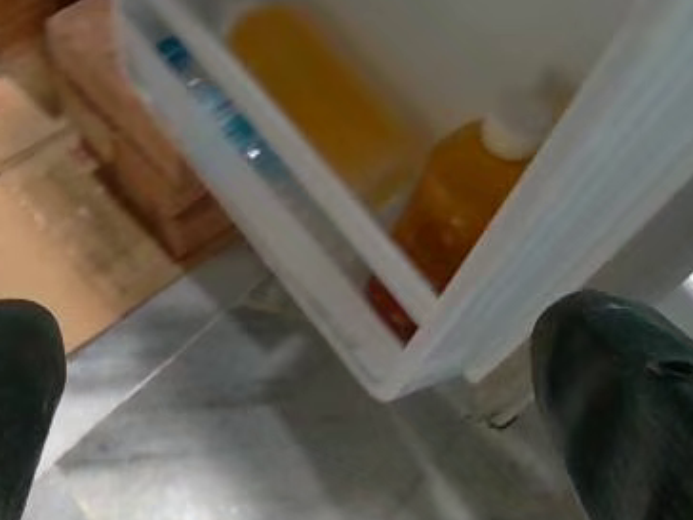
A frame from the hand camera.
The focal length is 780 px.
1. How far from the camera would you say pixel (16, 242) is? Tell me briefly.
Roughly 80.6 cm from the viewpoint.
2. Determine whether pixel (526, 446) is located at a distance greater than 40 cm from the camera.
Yes
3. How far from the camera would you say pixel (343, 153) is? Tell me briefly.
I'd estimate 47.2 cm.
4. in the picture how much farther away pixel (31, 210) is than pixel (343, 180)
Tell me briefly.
by 36.4 cm
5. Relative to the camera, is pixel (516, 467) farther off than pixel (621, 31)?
Yes
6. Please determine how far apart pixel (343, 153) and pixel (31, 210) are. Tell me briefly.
Looks like 49.8 cm.
